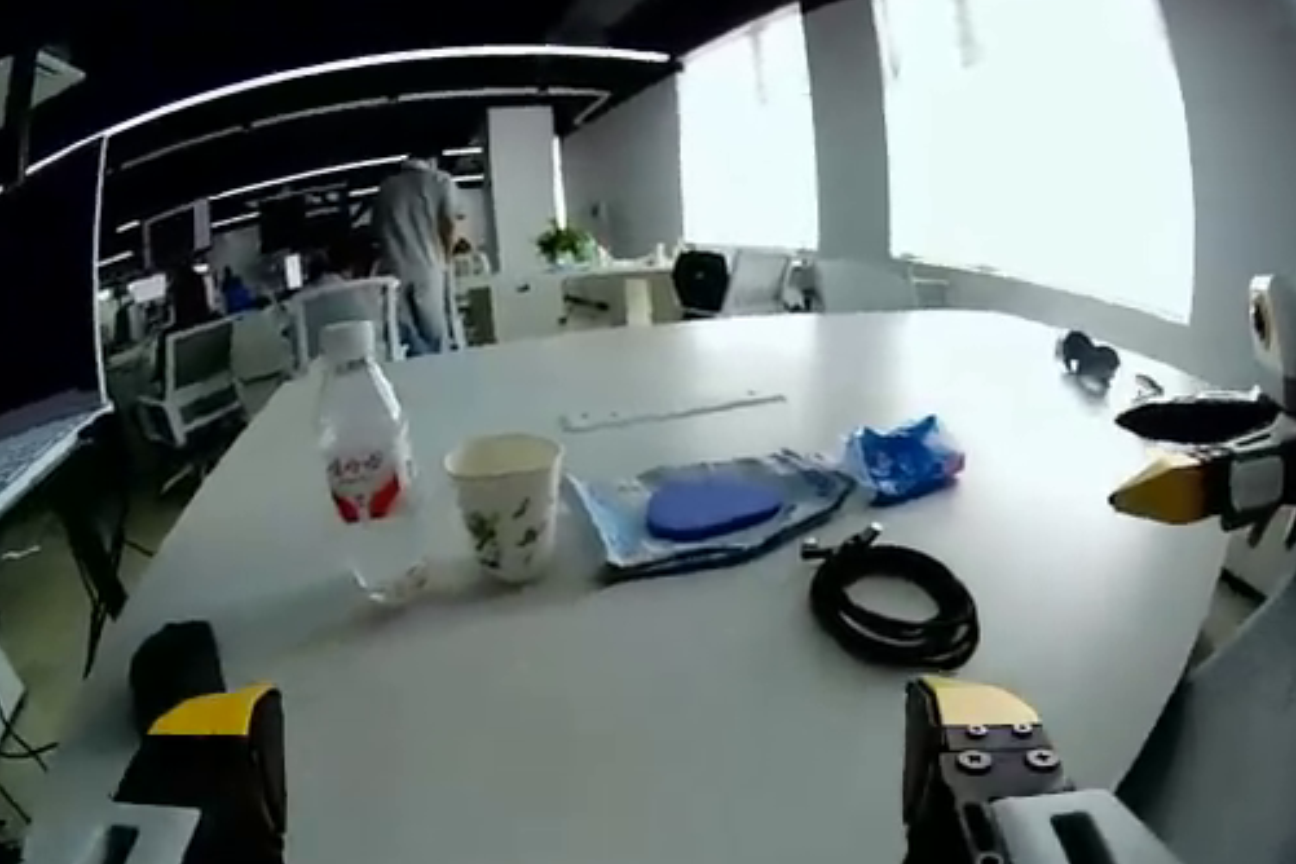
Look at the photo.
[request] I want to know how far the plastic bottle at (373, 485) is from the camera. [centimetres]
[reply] 29.8
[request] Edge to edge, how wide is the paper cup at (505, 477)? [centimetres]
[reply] 6.0
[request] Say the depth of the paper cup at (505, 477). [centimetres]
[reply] 31.1
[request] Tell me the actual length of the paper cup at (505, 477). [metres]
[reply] 0.097
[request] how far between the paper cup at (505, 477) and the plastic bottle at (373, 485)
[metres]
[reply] 0.077
